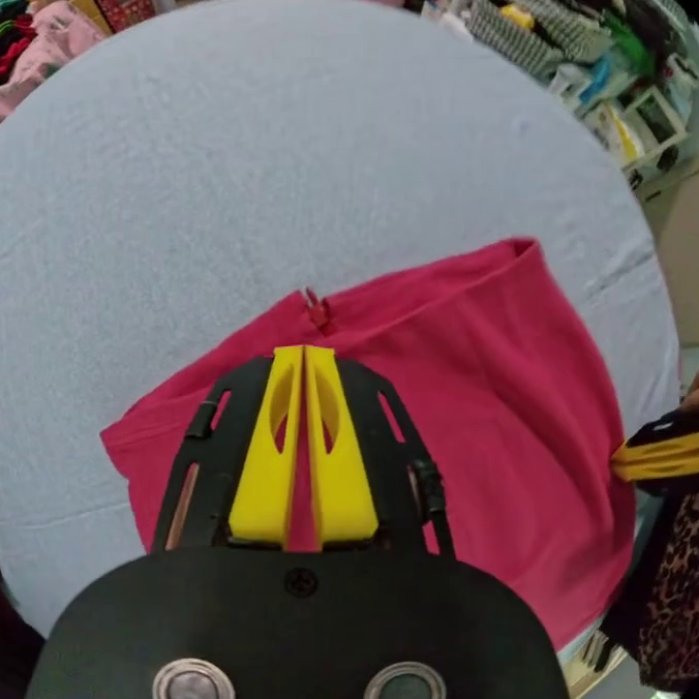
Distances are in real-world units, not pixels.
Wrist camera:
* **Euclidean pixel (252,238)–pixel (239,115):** 5in
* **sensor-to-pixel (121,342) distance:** 7in
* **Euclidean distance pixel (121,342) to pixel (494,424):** 12in
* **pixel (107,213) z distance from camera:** 7in
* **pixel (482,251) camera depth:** 8in
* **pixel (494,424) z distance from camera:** 8in
